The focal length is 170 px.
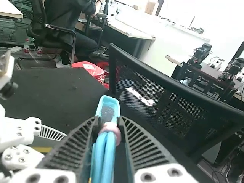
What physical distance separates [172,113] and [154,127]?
0.295 ft

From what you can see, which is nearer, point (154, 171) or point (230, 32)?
point (154, 171)

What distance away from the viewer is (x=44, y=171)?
3.00 inches

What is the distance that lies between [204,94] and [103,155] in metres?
0.415

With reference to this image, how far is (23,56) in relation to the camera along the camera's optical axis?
78.46 inches

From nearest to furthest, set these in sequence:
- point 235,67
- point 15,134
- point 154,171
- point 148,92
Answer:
point 154,171 < point 15,134 < point 148,92 < point 235,67

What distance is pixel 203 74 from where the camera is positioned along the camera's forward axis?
1.260 meters

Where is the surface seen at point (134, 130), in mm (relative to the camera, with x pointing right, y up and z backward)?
(7, -26, -114)

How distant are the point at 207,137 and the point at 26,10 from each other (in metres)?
2.291

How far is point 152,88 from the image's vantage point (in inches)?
20.94

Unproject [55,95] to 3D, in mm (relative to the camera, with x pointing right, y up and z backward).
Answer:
(-219, -13, -540)

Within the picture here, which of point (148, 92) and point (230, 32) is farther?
point (230, 32)

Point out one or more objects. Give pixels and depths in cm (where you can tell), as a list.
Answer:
- pull cord (104, 149)
- pink bead (111, 126): 12.9 cm

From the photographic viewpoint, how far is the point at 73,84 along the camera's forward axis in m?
0.621

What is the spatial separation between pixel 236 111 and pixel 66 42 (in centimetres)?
174.8

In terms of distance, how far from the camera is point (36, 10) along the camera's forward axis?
159.8 centimetres

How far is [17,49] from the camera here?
6.779ft

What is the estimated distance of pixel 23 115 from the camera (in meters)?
0.440
